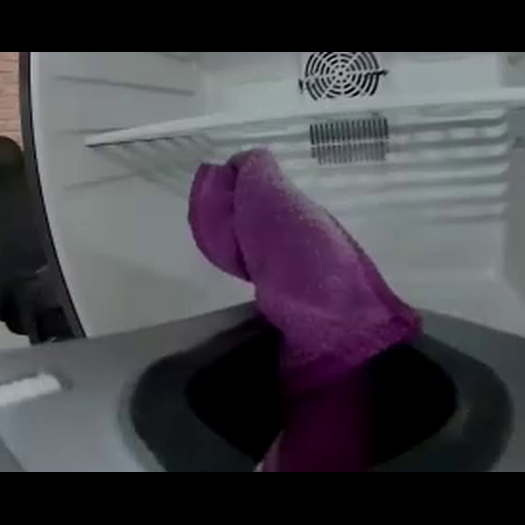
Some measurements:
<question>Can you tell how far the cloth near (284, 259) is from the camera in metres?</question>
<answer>0.096 meters</answer>
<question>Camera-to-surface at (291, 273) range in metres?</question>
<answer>0.094 meters</answer>
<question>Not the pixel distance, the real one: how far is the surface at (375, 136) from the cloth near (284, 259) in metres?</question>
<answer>0.234 meters</answer>
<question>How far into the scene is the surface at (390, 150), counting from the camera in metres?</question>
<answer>0.260 meters</answer>
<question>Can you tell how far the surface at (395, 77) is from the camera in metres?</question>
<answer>0.221 meters</answer>
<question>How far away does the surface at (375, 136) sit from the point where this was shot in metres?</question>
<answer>0.260 meters</answer>
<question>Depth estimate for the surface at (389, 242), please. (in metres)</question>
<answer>0.307 meters</answer>
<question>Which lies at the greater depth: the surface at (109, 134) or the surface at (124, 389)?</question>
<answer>The surface at (109, 134)</answer>
